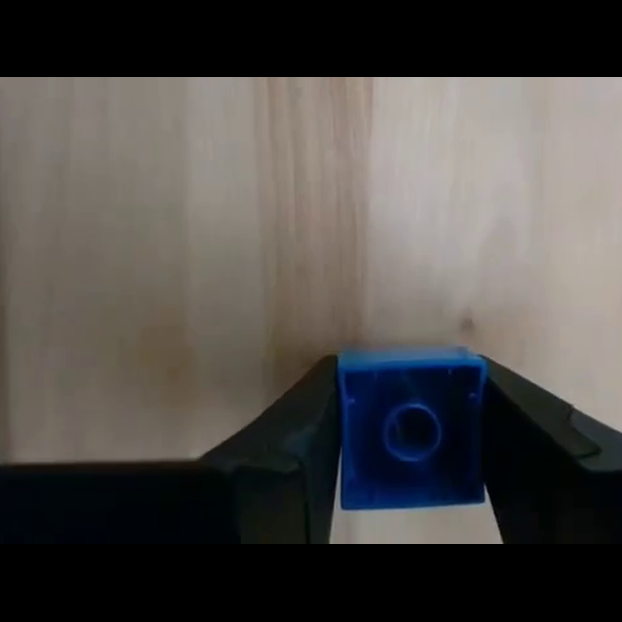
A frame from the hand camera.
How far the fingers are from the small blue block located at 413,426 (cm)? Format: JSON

{"result_cm": 2.4}

